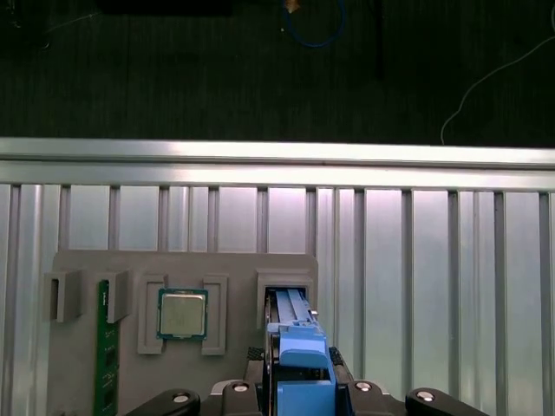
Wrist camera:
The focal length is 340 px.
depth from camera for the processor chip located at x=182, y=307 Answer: 25.1 centimetres
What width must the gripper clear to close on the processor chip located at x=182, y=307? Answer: 3.5 centimetres
